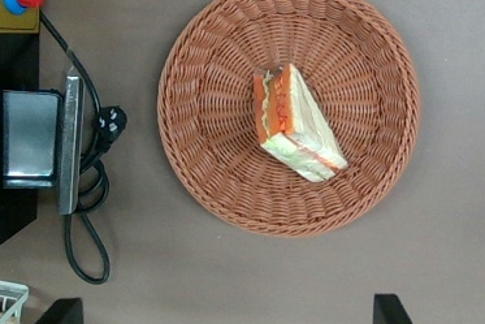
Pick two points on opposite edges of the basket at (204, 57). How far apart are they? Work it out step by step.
True span ≈ 29.2 cm
Opposite edges: (157, 106), (419, 106)
Span in the image = 419 - 157 = 262 px
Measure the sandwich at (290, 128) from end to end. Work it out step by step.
True span ≈ 14.2 cm
Opposite edges: (262, 74), (319, 181)
Span in the image = √((319 - 262)² + (181 - 74)²) = 121 px
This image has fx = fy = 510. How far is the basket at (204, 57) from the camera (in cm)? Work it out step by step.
Depth = focal length · true span / span in the image = 510 · 29.2 / 262 = 56.8 cm
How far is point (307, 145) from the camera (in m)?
0.512
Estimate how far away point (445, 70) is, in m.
0.617
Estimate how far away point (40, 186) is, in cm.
56.7
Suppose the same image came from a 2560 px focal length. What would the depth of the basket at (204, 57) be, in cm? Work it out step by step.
Depth = focal length · true span / span in the image = 2560 · 29.2 / 262 = 285.3 cm
